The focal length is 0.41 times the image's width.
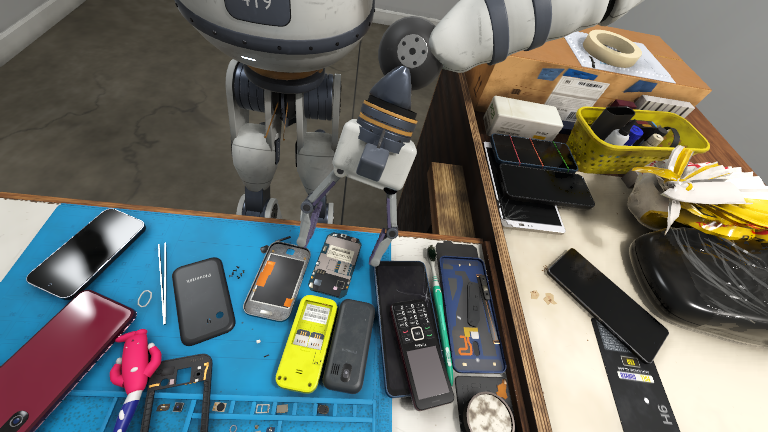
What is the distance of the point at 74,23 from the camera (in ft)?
6.29

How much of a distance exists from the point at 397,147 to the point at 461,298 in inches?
9.20

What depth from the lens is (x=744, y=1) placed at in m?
1.18

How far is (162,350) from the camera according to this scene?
1.176 ft

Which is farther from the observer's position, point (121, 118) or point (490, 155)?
point (121, 118)

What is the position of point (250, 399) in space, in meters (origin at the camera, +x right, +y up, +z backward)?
(-0.139, -0.191, -0.343)

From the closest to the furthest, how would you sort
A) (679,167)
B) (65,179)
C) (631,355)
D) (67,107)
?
(631,355), (679,167), (65,179), (67,107)

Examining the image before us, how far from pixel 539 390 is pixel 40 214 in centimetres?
65.9

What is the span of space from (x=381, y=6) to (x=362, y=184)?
5.480ft

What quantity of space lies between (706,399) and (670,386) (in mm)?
46

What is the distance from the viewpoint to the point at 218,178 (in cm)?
144.0

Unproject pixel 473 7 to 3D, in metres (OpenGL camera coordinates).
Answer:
(0.082, 0.191, -0.301)

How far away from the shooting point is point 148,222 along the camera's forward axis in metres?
0.44

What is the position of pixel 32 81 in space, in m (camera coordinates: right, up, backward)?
(-1.709, 0.654, -1.598)

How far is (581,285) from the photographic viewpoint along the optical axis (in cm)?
47.1

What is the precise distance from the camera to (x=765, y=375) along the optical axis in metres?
0.45

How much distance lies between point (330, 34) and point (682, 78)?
699 mm

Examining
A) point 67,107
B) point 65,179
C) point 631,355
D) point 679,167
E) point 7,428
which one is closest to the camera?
point 7,428

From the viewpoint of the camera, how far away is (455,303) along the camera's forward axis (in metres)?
0.45

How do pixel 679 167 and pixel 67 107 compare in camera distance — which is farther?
pixel 67 107

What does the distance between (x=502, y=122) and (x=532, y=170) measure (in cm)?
11.0

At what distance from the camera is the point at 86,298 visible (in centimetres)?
36.9

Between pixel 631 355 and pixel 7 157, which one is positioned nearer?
pixel 631 355
